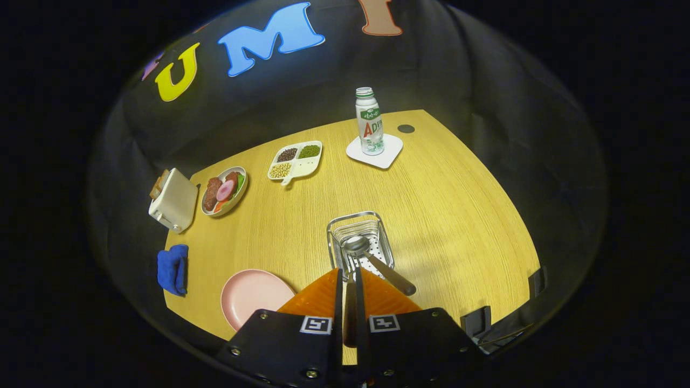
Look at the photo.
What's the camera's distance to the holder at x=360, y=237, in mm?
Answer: 287 mm from the camera.
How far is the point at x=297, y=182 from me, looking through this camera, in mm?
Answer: Roughly 447 mm from the viewpoint.
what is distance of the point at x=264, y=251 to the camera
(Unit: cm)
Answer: Looks like 33.6 cm.
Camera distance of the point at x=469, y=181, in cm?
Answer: Maybe 34.2 cm.
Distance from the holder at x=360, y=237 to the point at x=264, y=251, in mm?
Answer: Somewhere around 215 mm.
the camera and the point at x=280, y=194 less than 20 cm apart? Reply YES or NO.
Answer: NO
